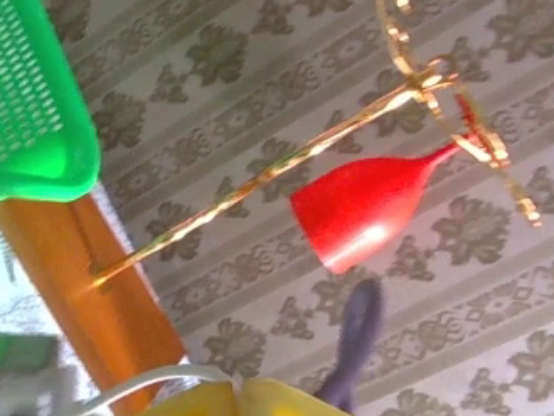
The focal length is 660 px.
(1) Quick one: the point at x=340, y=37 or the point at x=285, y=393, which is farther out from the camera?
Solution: The point at x=340, y=37
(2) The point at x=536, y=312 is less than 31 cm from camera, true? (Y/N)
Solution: N
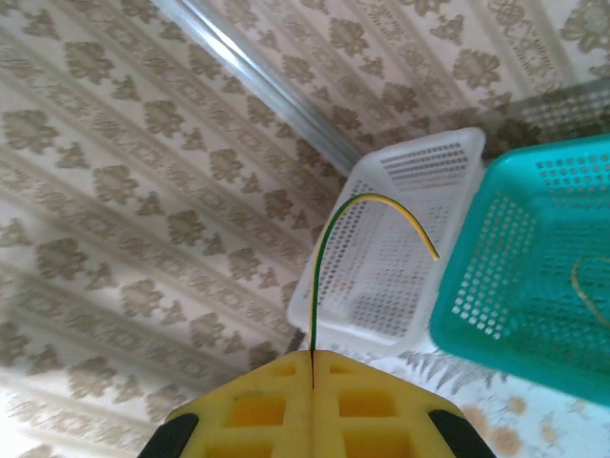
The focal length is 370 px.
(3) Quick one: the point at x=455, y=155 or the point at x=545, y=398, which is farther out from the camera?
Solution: The point at x=455, y=155
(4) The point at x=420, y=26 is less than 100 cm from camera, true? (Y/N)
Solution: Y
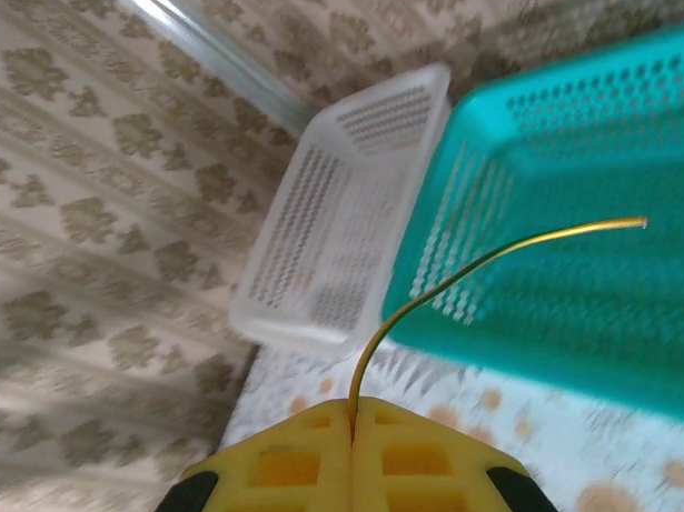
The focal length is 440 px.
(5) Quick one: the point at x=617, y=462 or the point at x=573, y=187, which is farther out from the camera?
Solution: The point at x=573, y=187
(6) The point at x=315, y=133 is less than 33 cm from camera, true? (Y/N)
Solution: N
